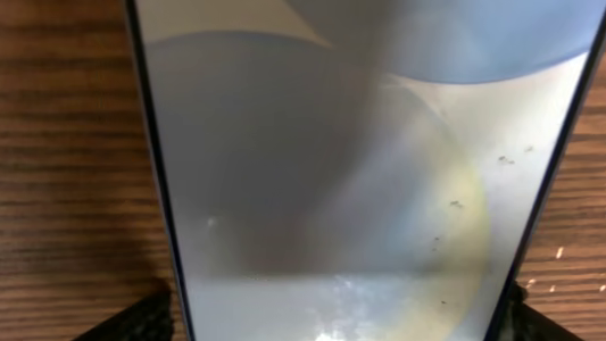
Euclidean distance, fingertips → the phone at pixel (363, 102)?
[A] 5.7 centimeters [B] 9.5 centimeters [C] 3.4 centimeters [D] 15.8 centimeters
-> [A] 5.7 centimeters
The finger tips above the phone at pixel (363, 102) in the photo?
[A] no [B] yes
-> [A] no
